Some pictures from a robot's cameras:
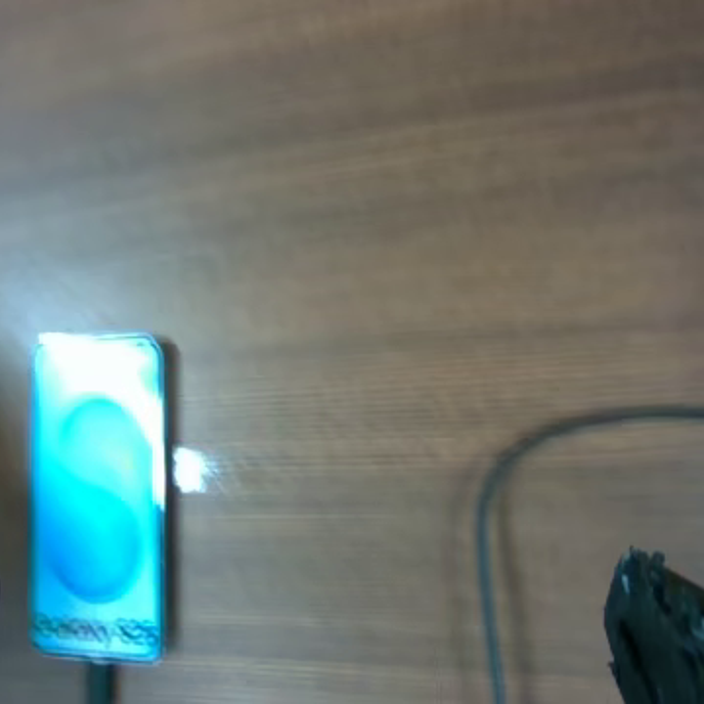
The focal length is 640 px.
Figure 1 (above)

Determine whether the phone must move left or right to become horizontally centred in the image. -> right
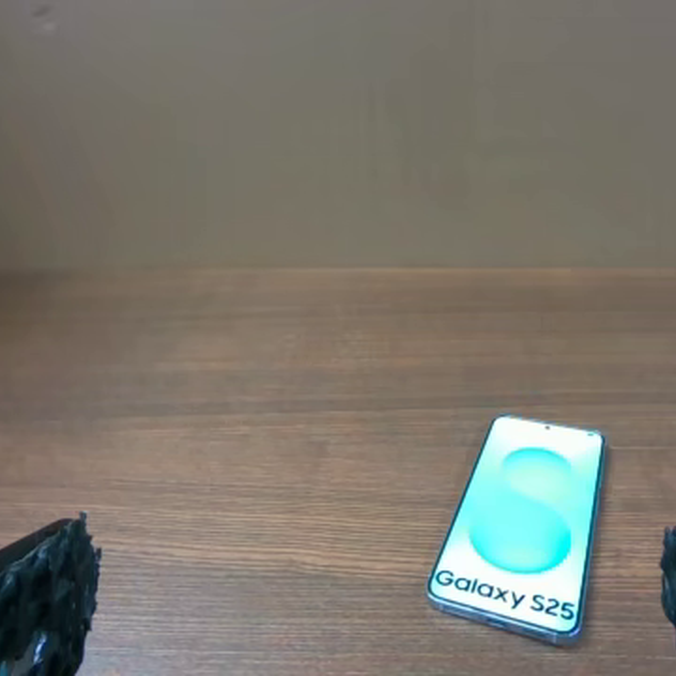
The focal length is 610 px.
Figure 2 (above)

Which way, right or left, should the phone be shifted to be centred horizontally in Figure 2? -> left
